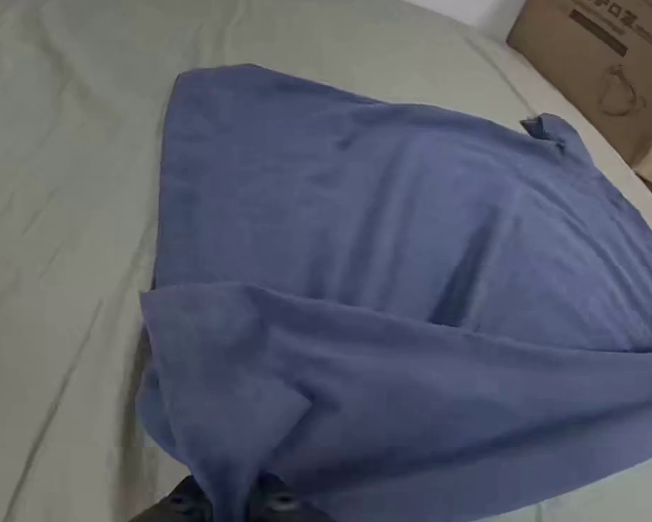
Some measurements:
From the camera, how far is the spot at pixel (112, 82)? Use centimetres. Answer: 30.6cm
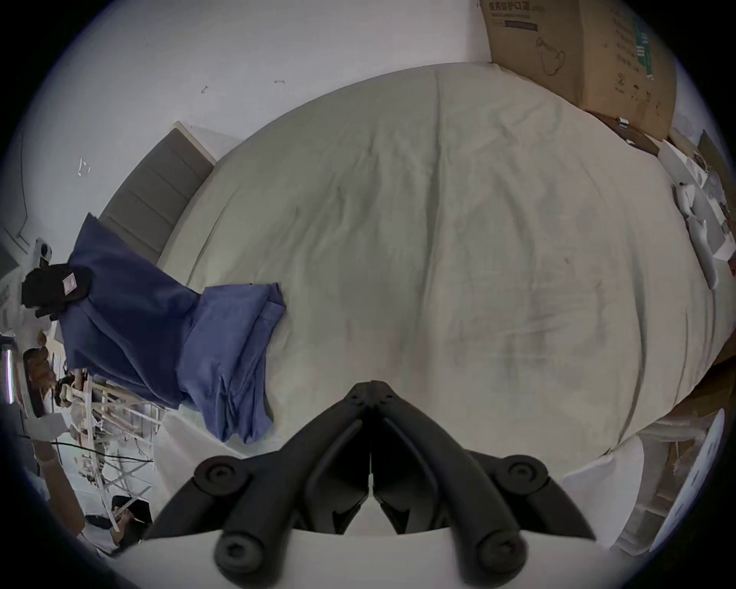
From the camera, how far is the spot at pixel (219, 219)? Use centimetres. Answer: 41.7cm
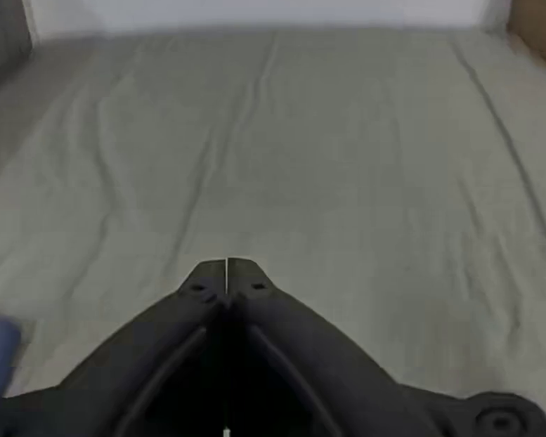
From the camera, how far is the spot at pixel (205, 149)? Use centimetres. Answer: 61.7cm
